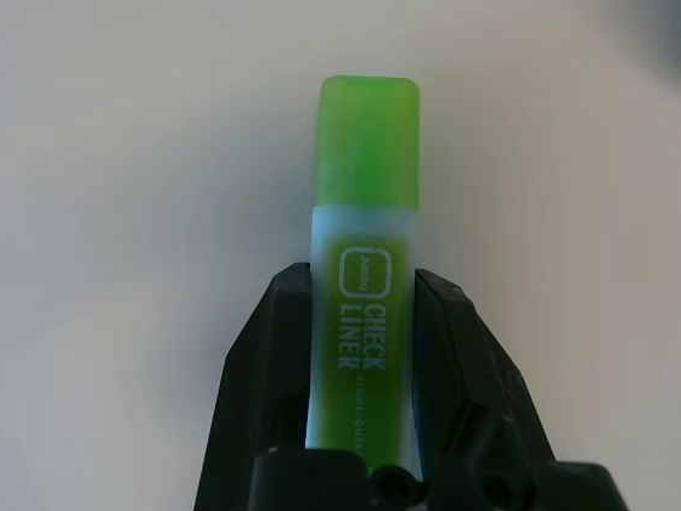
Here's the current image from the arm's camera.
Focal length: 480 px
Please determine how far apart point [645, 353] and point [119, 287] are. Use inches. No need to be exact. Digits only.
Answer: 5
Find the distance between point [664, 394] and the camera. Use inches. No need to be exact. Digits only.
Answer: 4
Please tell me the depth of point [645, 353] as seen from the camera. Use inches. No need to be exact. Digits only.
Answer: 4
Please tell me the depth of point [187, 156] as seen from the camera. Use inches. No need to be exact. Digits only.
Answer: 5
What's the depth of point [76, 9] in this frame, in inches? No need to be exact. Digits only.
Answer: 6
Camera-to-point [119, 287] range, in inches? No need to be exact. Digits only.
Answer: 5
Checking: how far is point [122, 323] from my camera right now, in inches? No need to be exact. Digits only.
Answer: 5
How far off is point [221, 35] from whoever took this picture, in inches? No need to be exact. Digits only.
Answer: 6
